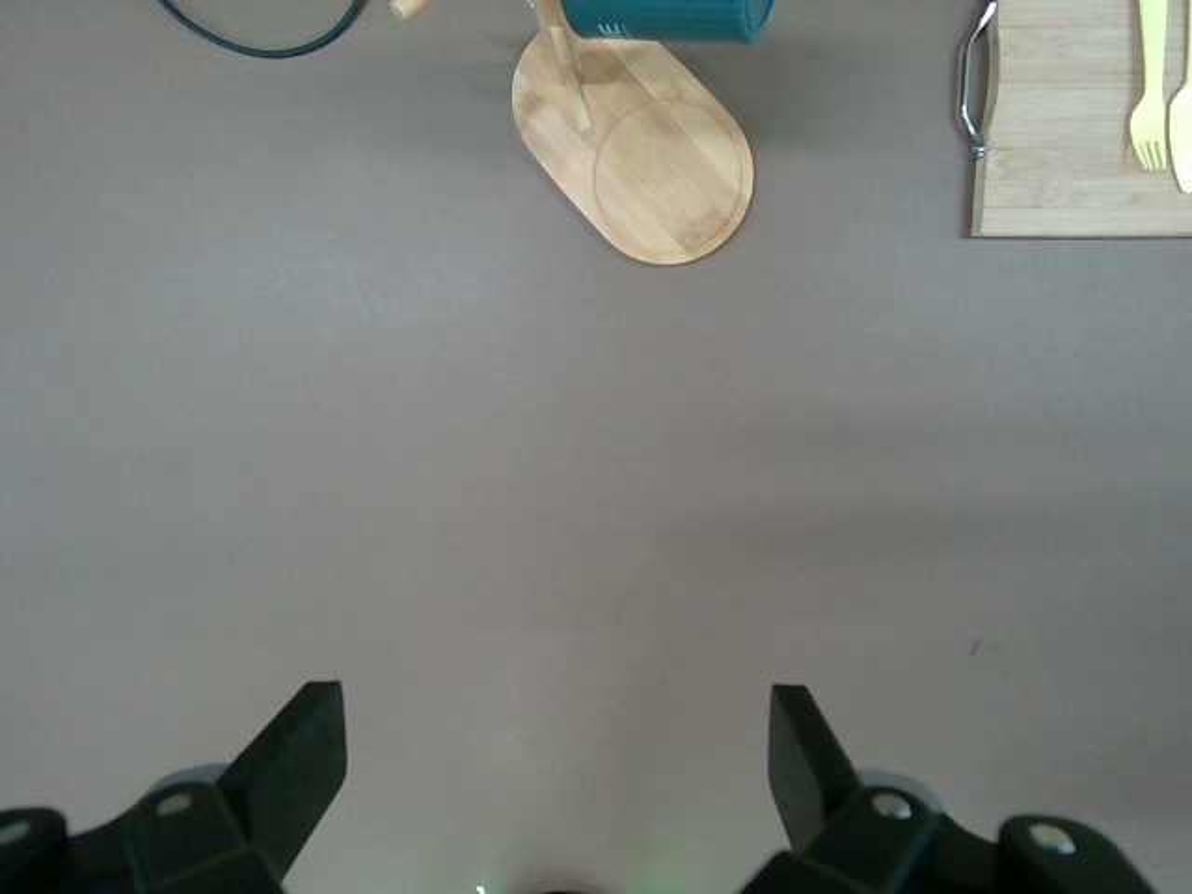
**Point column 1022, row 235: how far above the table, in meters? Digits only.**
0.016

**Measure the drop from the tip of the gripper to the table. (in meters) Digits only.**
0.466

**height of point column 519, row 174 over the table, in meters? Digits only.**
0.000

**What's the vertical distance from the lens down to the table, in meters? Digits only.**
0.619

